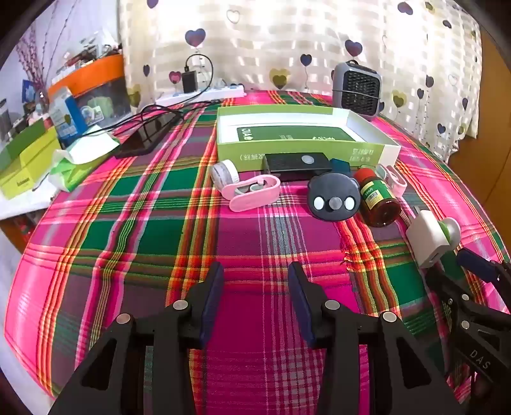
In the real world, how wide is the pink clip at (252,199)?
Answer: 0.025 meters
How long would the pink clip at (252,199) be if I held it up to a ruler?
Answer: 0.044 meters
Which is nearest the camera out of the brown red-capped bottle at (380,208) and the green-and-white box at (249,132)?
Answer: The brown red-capped bottle
